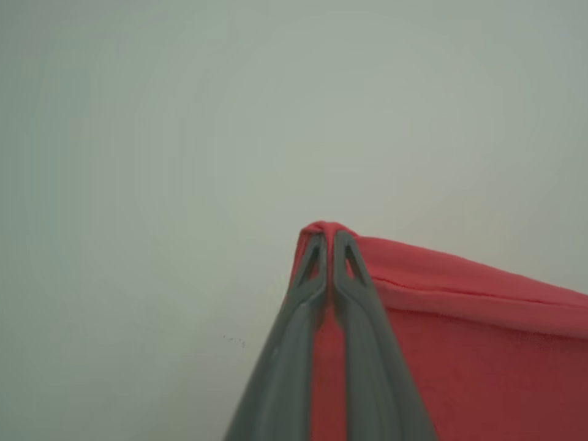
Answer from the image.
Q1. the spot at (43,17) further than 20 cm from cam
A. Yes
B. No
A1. A.

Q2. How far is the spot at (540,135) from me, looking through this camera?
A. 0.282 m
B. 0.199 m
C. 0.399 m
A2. C.

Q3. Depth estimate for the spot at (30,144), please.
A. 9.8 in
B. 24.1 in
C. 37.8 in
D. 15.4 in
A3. A.

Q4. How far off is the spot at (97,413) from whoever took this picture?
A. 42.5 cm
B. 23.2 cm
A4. B.

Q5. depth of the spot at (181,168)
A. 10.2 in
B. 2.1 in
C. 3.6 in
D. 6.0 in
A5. A.

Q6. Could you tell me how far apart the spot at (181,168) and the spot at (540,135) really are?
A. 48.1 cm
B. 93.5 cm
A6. A.

